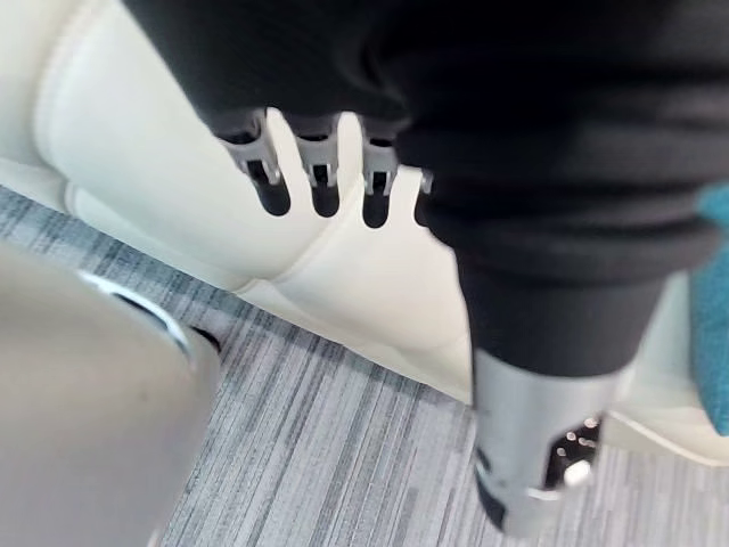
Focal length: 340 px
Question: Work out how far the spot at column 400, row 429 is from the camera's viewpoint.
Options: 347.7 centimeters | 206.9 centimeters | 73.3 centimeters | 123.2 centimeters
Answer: 73.3 centimeters

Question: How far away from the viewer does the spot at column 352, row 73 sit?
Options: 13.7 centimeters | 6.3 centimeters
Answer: 6.3 centimeters

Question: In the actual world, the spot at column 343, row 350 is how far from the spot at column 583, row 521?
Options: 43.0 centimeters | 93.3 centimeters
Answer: 93.3 centimeters

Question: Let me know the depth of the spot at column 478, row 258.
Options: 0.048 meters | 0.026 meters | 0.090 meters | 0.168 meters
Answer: 0.048 meters

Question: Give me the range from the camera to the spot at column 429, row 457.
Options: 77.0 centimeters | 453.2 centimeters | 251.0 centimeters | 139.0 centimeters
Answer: 77.0 centimeters

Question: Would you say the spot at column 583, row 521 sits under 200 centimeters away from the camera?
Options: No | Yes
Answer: Yes

